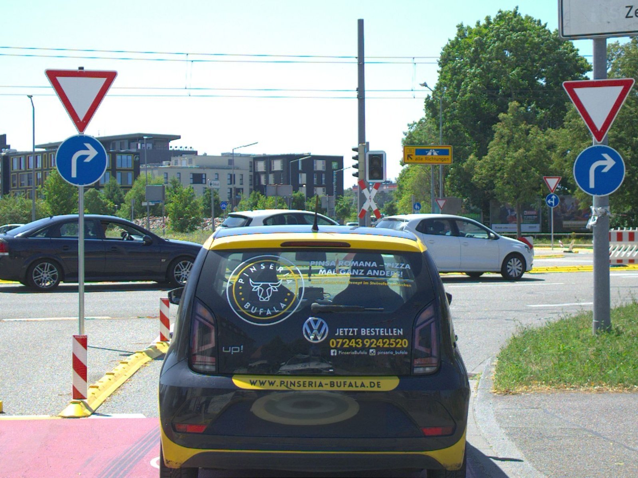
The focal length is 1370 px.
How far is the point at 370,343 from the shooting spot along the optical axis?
21.5 feet

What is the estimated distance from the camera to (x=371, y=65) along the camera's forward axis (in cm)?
5200

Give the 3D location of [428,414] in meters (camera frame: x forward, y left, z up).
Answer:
(6.51, -0.52, -0.83)

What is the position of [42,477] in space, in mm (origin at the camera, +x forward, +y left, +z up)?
(7933, 1606, -1379)

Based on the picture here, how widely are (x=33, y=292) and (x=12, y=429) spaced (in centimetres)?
1534

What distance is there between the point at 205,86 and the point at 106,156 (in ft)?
4.70

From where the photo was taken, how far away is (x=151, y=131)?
1606 cm

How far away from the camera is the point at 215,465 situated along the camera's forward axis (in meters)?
6.44

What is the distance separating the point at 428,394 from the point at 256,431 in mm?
833

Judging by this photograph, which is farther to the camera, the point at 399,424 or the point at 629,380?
the point at 629,380

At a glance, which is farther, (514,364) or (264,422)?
(514,364)

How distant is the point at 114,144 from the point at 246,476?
10.1 m

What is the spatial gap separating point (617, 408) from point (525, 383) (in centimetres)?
145

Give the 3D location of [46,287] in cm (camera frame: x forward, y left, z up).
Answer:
(2636, 527, -93)

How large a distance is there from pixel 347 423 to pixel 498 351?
975 cm

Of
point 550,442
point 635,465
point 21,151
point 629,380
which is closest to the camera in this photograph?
point 635,465

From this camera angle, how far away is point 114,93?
16.2 metres

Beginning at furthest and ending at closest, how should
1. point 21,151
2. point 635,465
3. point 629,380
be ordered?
point 21,151 > point 629,380 > point 635,465

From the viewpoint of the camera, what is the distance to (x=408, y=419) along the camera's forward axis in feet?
21.3

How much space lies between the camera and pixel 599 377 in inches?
496

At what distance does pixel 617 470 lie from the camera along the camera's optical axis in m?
8.30

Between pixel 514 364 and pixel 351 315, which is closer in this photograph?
pixel 351 315

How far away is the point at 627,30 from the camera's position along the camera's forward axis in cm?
1593
